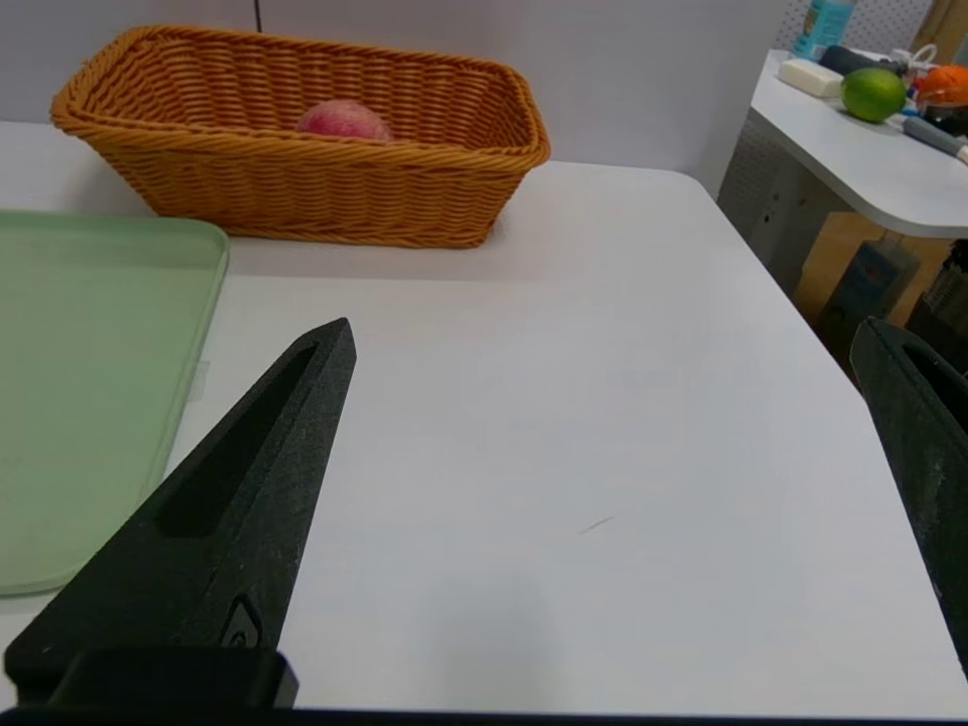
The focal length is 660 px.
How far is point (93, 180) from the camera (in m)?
0.47
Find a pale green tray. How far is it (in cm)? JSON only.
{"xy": [16, 382], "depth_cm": 32.1}
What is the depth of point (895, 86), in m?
0.85
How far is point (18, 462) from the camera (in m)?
0.29
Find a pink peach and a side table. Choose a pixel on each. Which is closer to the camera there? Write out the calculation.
Pink peach: pixel (344, 120), depth ≈ 43.0 cm
Side table: pixel (901, 180), depth ≈ 73.7 cm
Compare the depths: 43.0 < 73.7
Answer: pink peach
